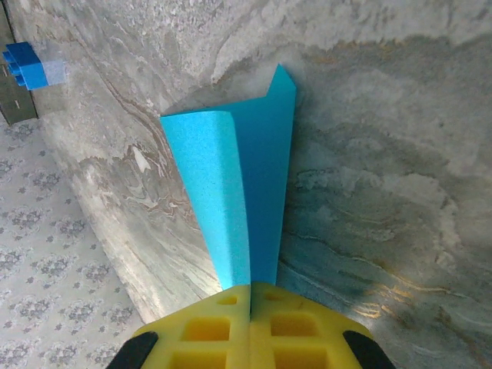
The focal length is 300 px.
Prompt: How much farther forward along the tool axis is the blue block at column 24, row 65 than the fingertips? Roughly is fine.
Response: Approximately 0.24 m

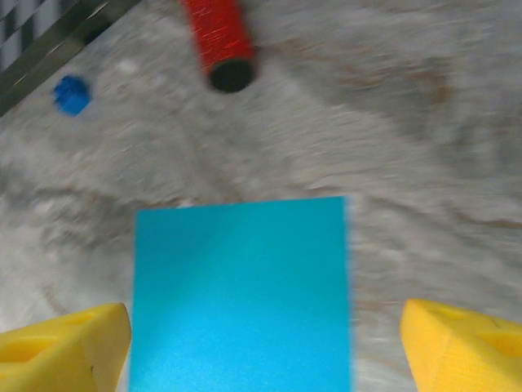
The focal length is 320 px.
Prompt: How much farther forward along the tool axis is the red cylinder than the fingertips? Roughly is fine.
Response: Approximately 0.18 m

